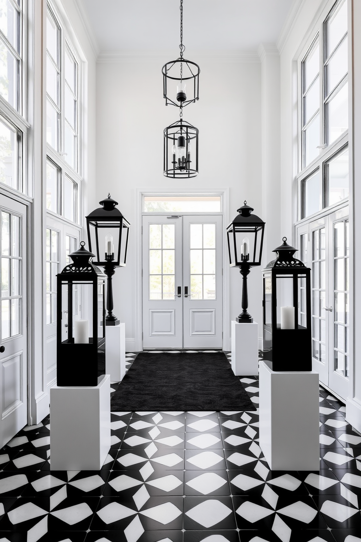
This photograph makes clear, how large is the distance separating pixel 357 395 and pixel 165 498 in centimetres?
192

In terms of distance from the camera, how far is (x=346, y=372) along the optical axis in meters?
3.79

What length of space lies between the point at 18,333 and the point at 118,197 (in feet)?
11.8

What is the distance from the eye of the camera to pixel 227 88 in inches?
250

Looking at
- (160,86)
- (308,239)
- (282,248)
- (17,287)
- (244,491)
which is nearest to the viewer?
(244,491)

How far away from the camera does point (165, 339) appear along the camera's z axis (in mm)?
6414

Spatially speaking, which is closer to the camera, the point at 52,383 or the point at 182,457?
the point at 182,457

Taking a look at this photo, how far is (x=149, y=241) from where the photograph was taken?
6.43 meters

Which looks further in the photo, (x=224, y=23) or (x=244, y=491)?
(x=224, y=23)

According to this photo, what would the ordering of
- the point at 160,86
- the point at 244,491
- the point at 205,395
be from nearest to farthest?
the point at 244,491 < the point at 205,395 < the point at 160,86

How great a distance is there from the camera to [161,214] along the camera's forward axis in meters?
6.39

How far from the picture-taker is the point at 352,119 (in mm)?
3352

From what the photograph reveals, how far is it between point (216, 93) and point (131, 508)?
20.1 feet

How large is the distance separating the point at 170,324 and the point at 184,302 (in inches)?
17.9

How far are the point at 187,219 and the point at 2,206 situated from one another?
3.87m

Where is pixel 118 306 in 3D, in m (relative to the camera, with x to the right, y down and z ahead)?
(-1.04, 0.60, 6.33)

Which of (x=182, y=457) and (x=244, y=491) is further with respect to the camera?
(x=182, y=457)

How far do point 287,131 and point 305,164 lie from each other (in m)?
0.73

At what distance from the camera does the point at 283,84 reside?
5973 mm

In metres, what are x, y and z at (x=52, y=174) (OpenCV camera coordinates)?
(-1.56, -1.18, 4.59)

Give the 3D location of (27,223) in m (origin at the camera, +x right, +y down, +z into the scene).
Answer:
(-1.36, -0.42, 3.34)

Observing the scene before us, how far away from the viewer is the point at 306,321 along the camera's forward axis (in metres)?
2.60

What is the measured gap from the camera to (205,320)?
641cm
